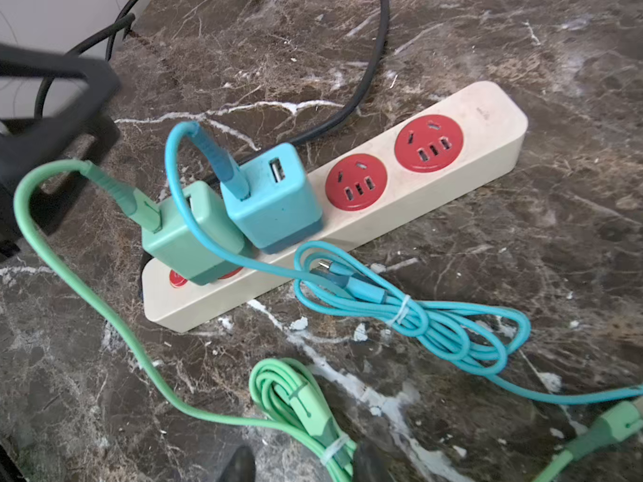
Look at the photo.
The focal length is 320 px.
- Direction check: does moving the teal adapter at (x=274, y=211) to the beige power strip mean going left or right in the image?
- Right
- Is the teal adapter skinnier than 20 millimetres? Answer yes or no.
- No
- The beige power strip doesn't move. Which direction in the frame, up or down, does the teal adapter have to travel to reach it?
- Up
